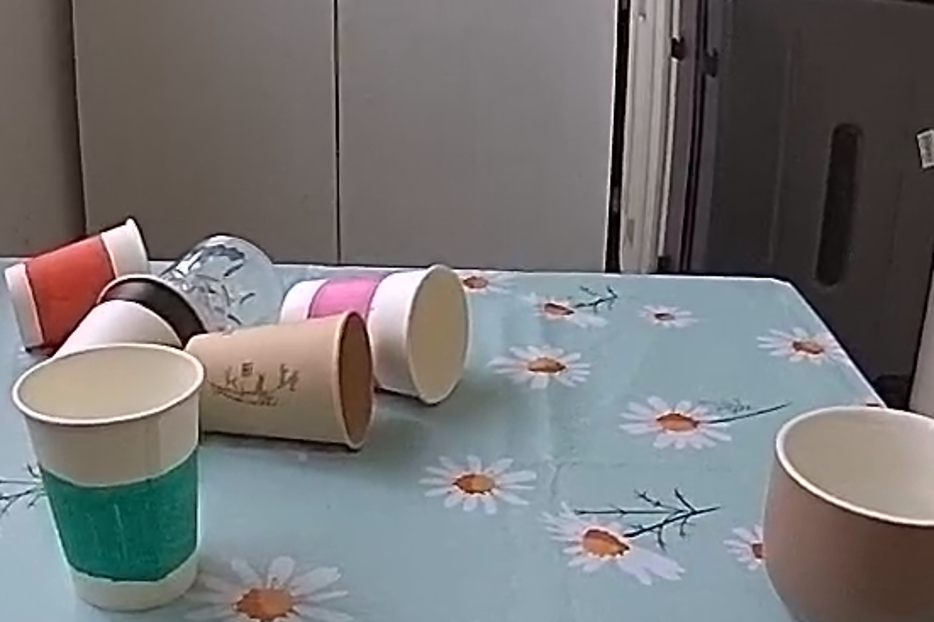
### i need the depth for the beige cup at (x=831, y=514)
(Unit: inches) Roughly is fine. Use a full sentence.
From the lens, the beige cup at (x=831, y=514) is about 14 in away.

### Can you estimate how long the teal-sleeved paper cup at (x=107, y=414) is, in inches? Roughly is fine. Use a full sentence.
The object referred to as the teal-sleeved paper cup at (x=107, y=414) is roughly 4 in long.

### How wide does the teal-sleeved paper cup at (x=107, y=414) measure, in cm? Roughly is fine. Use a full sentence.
The span of the teal-sleeved paper cup at (x=107, y=414) from edge to edge is 6 cm.

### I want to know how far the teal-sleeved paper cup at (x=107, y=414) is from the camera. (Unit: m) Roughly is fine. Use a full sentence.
Seen from the camera, the teal-sleeved paper cup at (x=107, y=414) lies at a depth of 0.40 m.

